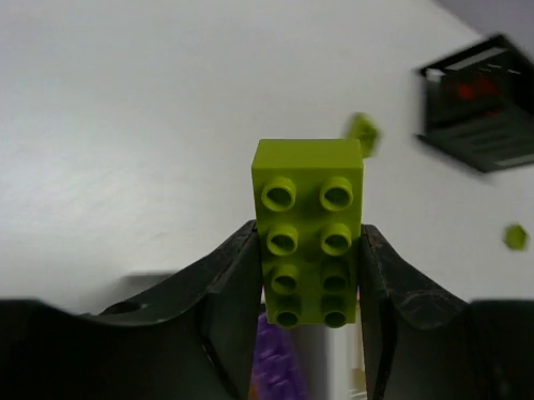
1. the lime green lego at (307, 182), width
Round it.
Roughly 3 cm.
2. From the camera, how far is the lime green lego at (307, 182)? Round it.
Roughly 12 cm from the viewpoint.
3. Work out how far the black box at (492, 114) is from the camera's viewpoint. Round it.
50 cm or so.
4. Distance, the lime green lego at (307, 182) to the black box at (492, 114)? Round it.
About 44 cm.
